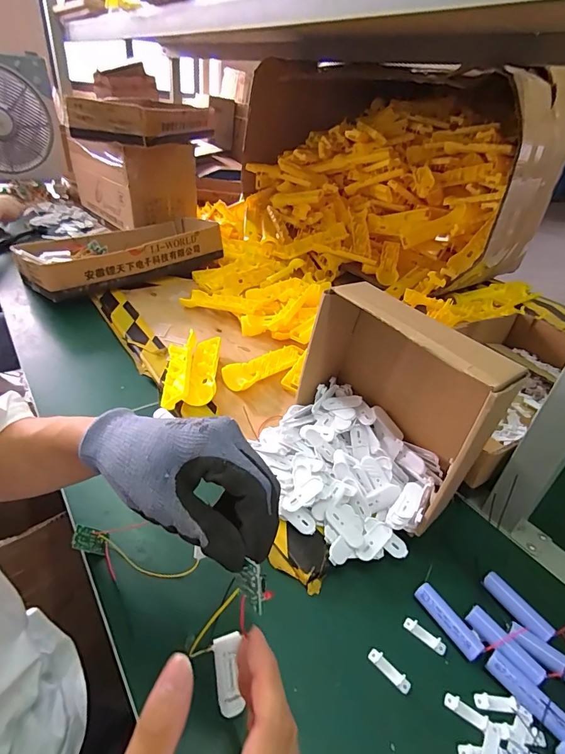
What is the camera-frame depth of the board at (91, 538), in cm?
39.7
